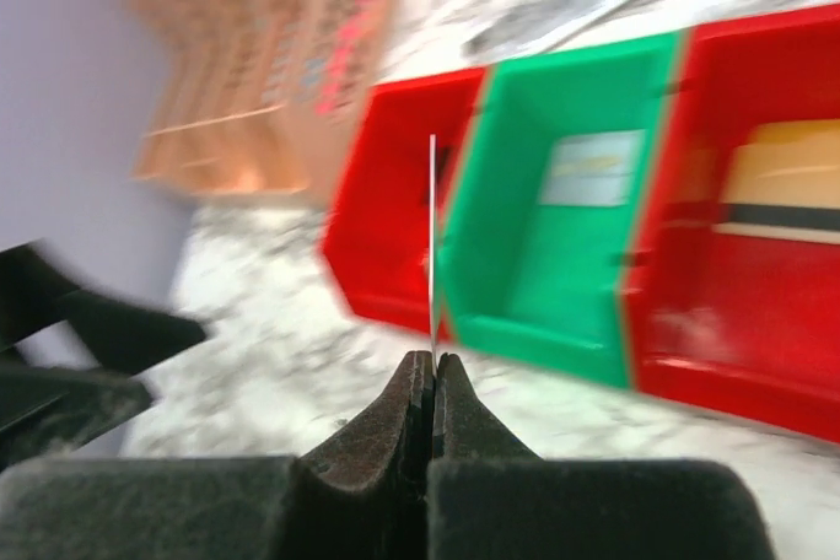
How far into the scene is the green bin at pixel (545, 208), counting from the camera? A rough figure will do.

Roughly 37 centimeters from the viewpoint.

